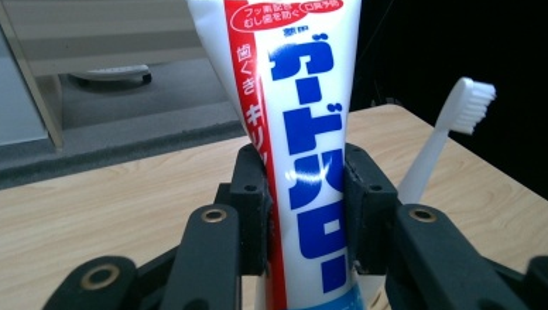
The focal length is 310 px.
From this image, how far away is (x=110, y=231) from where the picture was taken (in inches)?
12.31

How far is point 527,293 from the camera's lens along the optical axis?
0.062m

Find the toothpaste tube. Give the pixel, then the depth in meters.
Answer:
[300,156], 0.086 meters

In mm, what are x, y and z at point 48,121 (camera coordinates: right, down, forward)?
(-872, -131, 1148)

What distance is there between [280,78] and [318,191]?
0.109 feet

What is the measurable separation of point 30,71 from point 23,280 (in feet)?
3.527

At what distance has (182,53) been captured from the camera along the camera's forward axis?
125.5cm

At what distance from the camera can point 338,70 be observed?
0.087m

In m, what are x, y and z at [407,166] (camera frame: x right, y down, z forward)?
(0.196, 0.016, 0.455)

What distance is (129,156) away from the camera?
3.953ft

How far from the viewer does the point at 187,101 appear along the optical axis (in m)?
1.567

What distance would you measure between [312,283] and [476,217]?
39.2 cm

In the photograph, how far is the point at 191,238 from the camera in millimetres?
62

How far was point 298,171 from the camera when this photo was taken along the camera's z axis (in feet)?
0.282

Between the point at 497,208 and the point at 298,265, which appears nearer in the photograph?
the point at 298,265

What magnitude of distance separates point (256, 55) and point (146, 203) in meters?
0.311

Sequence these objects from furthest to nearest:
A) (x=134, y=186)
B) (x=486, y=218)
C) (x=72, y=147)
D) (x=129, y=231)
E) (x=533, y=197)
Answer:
(x=72, y=147) → (x=533, y=197) → (x=486, y=218) → (x=134, y=186) → (x=129, y=231)

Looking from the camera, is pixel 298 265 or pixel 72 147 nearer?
pixel 298 265
